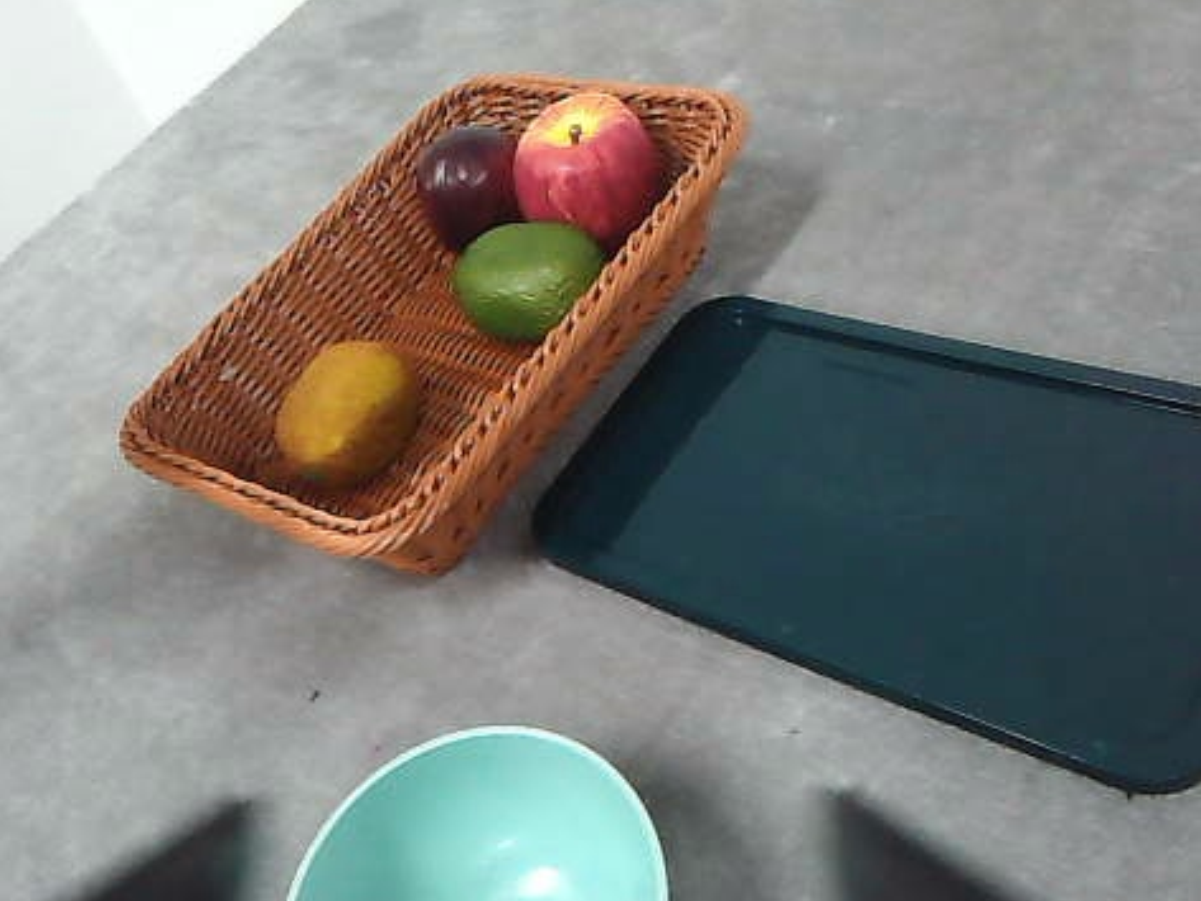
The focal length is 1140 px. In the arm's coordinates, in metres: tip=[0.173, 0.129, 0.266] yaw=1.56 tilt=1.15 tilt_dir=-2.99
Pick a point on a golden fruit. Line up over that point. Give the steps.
Golden fruit: pixel (346, 409)
Going straight down, the gripper lands: below the image
Error right in the image ≈ -0.150 m
Error up in the image ≈ 0.321 m
Image right, in the arm's axes = (cos(yaw), sin(yaw)) = (cos(1.56), sin(1.56)) = (0.011, 1.000)
Image up, in the arm's axes = (-sin(yaw), cos(yaw)) = (-1.000, 0.011)
Move = error right · image right + error up · image up = -0.150 · (0.011, 1.000) + 0.321 · (-1.000, 0.011) = (-0.323, -0.146) m
New position = tip + move = (0.173, 0.129) + (-0.323, -0.146) = (-0.150, -0.017) m
Length of the move = √((-0.323)² + (-0.146)²) = 0.354 m
Already lined up (within 0.02 m)? 0.354 ≥ 0.02, so no
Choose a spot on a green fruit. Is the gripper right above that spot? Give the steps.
Green fruit: pixel (524, 275)
Going straight down, the gripper lands: below the image
Error right in the image ≈ -0.067 m
Error up in the image ≈ 0.376 m
Image right, in the arm's axes = (cos(yaw), sin(yaw)) = (cos(1.56), sin(1.56)) = (0.011, 1.000)
Image up, in the arm's axes = (-sin(yaw), cos(yaw)) = (-1.000, 0.011)
Move = error right · image right + error up · image up = -0.067 · (0.011, 1.000) + 0.376 · (-1.000, 0.011) = (-0.377, -0.063) m
New position = tip + move = (0.173, 0.129) + (-0.377, -0.063) = (-0.204, 0.066) m
Length of the move = √((-0.377)² + (-0.063)²) = 0.382 m
Lined up (within 0.02 m)? 0.382 ≥ 0.02, so no
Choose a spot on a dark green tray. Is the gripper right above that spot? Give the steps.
Dark green tray: pixel (950, 534)
Going straight down, the gripper lands: below the image
Error right in the image ≈ 0.077 m
Error up in the image ≈ 0.232 m
Image right, in the arm's axes = (cos(yaw), sin(yaw)) = (cos(1.56), sin(1.56)) = (0.011, 1.000)
Image up, in the arm's axes = (-sin(yaw), cos(yaw)) = (-1.000, 0.011)
Move = error right · image right + error up · image up = 0.077 · (0.011, 1.000) + 0.232 · (-1.000, 0.011) = (-0.231, 0.080) m
New position = tip + move = (0.173, 0.129) + (-0.231, 0.080) = (-0.058, 0.209) m
Length of the move = √((-0.231)² + 0.080²) = 0.244 m
Lined up (within 0.02 m)? 0.244 ≥ 0.02, so no
